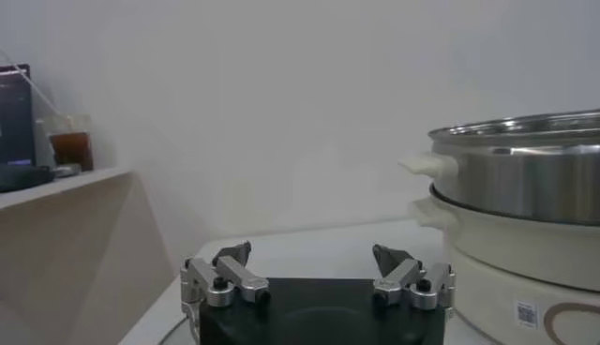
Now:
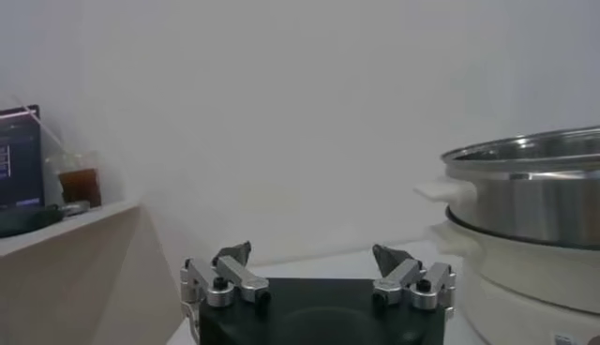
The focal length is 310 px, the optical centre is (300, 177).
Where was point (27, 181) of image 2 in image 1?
[18, 142]
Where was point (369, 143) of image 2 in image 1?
[363, 120]
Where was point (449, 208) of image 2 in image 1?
[433, 184]
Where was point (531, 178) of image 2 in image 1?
[512, 153]
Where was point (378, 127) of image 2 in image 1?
[373, 103]
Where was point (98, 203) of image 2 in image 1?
[90, 167]
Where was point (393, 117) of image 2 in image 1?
[388, 95]
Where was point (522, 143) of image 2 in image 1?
[510, 126]
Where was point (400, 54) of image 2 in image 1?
[400, 30]
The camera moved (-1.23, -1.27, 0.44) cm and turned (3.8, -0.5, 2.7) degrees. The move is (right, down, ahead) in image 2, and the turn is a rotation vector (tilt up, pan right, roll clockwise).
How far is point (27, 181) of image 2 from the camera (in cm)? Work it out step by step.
Same point in image 1: (18, 142)
Lens distortion: small
Without the rotation = (18, 142) rotated by (-3.8, 0.5, -2.7) degrees = (23, 176)
Disparity in y = 176 - 181 = -5 px, too small to triangulate
Depth by eye ≈ 68.9 cm
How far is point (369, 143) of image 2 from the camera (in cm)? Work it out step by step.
Same point in image 1: (363, 120)
Lens distortion: small
Without the rotation = (363, 120) rotated by (-3.8, 0.5, -2.7) degrees = (363, 138)
Disparity in x = 363 - 369 = -6 px, too small to triangulate
Depth by eye ≈ 68.0 cm
